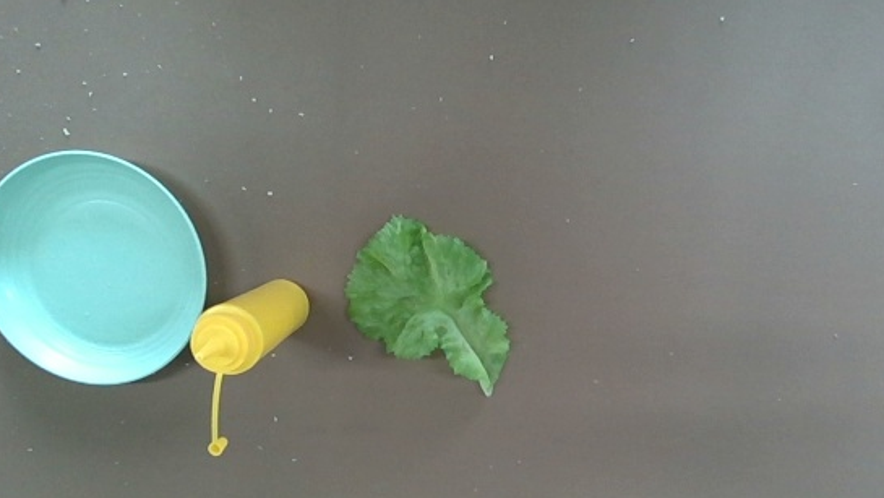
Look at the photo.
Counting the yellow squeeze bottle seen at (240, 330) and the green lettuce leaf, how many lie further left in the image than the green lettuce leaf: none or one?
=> One.
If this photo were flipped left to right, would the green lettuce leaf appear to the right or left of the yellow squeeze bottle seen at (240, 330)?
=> Left.
